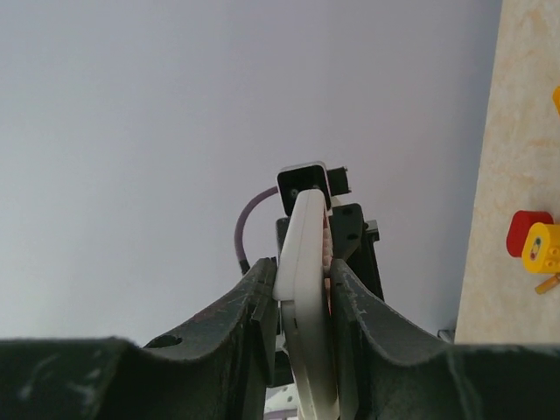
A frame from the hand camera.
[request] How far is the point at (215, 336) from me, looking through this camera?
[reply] around 7.5 centimeters
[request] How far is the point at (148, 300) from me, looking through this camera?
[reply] around 74.0 centimeters
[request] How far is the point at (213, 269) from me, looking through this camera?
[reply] around 72.7 centimeters
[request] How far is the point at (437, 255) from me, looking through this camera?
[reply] around 71.5 centimeters
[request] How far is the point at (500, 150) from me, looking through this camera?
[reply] around 56.0 centimeters
